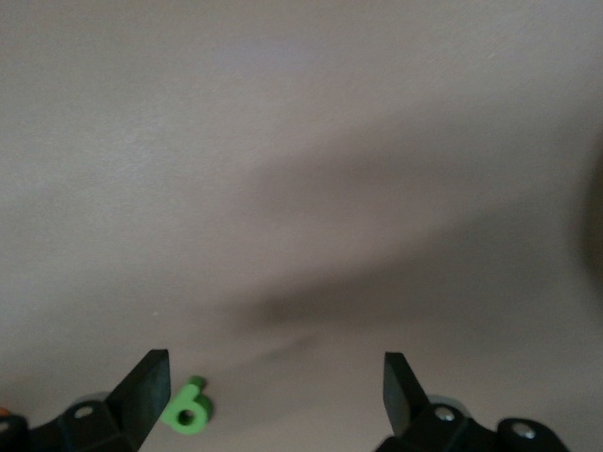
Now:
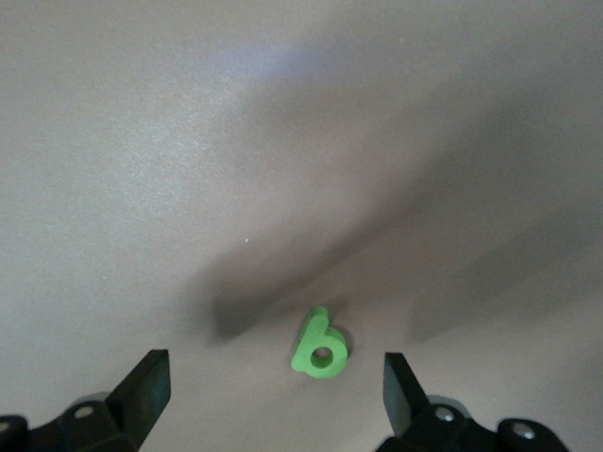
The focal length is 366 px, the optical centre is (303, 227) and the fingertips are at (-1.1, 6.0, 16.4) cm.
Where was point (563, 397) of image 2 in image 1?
out of view
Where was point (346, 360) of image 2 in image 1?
[205, 423]
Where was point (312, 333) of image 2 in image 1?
[183, 397]
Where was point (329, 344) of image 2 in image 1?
[194, 408]
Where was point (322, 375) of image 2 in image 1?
[183, 431]
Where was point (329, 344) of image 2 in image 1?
[194, 409]
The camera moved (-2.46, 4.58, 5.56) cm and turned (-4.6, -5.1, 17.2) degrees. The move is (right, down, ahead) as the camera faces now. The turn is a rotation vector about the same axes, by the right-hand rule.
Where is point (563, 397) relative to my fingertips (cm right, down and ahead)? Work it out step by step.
Same point in image 1: out of view, so can't triangulate
Depth by eye ≈ 18.0 cm
Right of the camera ≈ 13.0 cm
Down from the camera ≈ 8.5 cm
Offset = (right, down, depth) - fingertips = (13.0, 8.5, 18.0) - (-1.1, 6.0, 16.4) = (14.1, 2.5, 1.6) cm
Is that point where the fingertips would close? no
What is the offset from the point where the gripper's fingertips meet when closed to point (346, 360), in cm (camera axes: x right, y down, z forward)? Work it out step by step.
Same point in image 1: (205, 423)
Lens distortion: small
Without the rotation = (205, 423) rotated by (4.6, 5.1, -17.2) degrees = (296, 399)
Disparity in x = 296 - 346 = -50 px
Pixels from centre = 296 - 303 = -7 px
Depth = (focal length × move right - pixels from centre × move ahead) / disparity = (366 × (-2.46) - (-7) × 5.56) / (-50) = (-900.36 - (-38.92)) / (-50) = -861.44 / (-50) = 17.2 cm
Right of the camera = (x - centre x) × depth / focal length = (346 - 303) × 17.2 / 366 = 2.0 cm
Down from the camera = (y - centre y) × depth / focal length = (360 - 227) × 17.2 / 366 = 6.3 cm
Offset = (right, down, depth) - fingertips = (2.0, 6.3, 17.2) - (-1.1, 6.0, 16.4) = (3.1, 0.3, 0.8) cm
Is that point where the fingertips would close? maybe
